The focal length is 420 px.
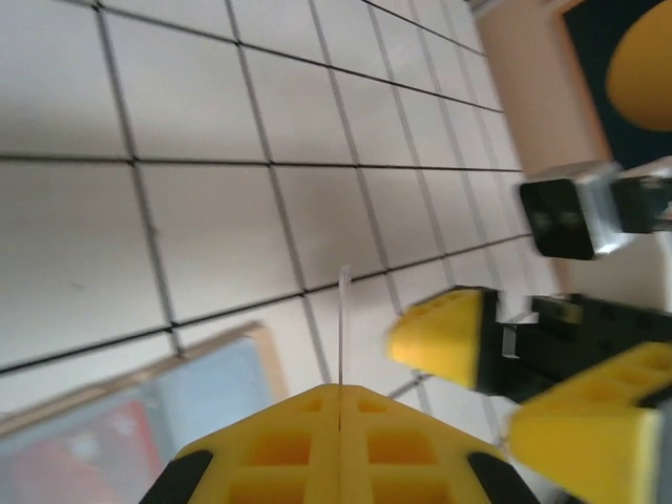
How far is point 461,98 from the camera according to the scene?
0.573m

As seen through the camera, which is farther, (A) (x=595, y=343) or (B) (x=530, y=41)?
(B) (x=530, y=41)

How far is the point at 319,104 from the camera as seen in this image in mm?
367

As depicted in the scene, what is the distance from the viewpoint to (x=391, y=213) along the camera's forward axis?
0.398m

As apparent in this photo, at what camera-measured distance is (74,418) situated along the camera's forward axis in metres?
0.187

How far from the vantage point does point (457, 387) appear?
1.312ft

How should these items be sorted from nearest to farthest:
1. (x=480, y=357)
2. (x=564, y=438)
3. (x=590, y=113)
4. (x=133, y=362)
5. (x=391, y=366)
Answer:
(x=564, y=438), (x=133, y=362), (x=480, y=357), (x=391, y=366), (x=590, y=113)

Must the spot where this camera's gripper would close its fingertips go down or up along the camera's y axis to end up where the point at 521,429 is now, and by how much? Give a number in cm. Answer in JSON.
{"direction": "down", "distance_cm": 2.0}

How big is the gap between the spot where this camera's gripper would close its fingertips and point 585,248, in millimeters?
145

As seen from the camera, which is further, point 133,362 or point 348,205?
point 348,205

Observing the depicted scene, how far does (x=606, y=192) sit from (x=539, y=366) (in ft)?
0.322

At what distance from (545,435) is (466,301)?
0.114 meters

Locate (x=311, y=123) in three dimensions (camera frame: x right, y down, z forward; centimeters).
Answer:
(-1.9, -11.2, 35.3)

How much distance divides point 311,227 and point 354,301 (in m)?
0.069

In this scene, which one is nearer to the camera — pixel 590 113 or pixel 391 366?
pixel 391 366

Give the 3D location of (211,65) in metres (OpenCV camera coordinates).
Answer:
(-0.088, -0.136, 0.297)

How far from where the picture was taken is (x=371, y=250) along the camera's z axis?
1.199 feet

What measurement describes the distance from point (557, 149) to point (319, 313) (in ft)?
1.824

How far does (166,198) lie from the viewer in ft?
0.819

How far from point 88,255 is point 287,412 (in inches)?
7.21

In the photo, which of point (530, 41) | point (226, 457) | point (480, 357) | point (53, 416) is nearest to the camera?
point (226, 457)

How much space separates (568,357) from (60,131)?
0.286m

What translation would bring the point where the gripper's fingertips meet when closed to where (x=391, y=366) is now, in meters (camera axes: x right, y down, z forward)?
(0.046, 0.059, 0.252)

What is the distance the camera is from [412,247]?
0.408 metres

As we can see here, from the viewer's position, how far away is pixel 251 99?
315 mm

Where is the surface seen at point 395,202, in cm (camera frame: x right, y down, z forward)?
(6.0, -5.1, 40.7)

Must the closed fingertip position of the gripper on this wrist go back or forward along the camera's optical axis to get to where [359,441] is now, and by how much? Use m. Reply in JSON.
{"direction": "back", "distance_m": 0.027}
